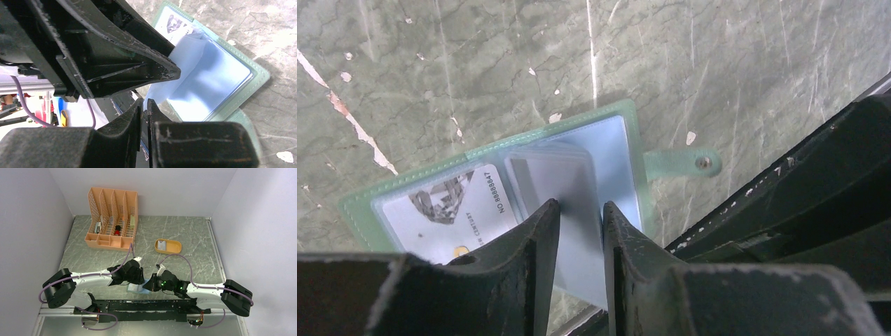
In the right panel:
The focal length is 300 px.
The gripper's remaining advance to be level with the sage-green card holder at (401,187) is 0.5 cm.
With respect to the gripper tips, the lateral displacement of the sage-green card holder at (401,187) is 8.9 cm to the left.
